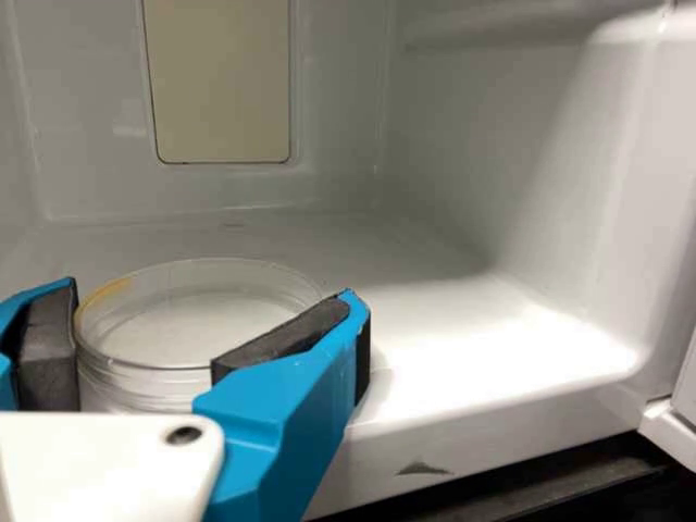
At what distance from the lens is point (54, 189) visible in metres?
0.369

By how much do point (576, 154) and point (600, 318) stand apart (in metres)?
0.074

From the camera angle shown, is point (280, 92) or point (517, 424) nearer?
point (517, 424)

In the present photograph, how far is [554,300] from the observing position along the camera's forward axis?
0.810ft

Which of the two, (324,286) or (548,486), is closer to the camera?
(548,486)

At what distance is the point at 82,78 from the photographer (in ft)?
1.140

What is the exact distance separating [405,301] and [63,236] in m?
0.245

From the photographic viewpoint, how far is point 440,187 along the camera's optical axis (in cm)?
35.5

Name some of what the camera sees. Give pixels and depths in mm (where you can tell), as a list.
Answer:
- clear round petri dish (186, 327)
- incubator (489, 327): 233 mm

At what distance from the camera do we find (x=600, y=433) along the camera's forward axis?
211mm

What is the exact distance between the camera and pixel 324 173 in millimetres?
431

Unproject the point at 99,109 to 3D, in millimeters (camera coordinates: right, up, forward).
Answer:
(-178, 108, 359)

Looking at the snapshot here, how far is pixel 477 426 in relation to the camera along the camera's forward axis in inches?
7.18

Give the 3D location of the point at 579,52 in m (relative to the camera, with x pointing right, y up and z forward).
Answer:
(0.104, 0.091, 0.218)

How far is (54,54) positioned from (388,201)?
0.271 metres

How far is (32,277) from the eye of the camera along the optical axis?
0.898 ft

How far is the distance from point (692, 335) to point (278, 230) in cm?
25.6
